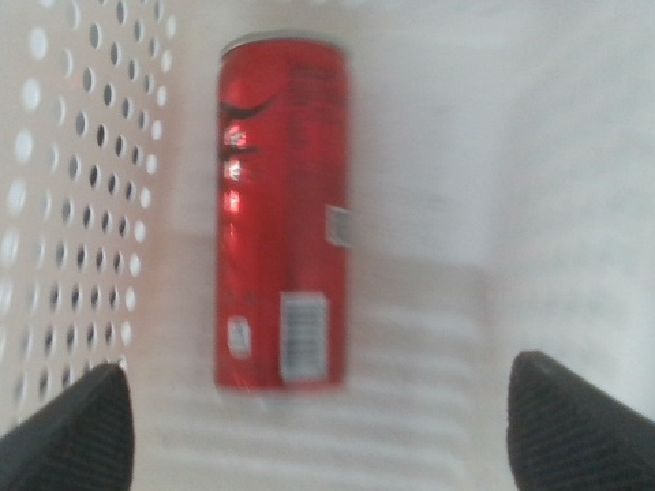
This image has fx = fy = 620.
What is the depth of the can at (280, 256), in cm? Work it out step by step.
Actual size ≈ 13.3 cm
Endpoints: (279, 389), (284, 39)
Size in the image = sqrt((284 - 279)^2 + (389 - 39)^2) = 350 px
Distance from the camera = focal length * actual size / size in the image = 620 * 13.3 / 350 = 23.6 cm
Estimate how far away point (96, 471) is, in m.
0.10
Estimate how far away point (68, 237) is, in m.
0.21
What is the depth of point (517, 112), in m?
0.30
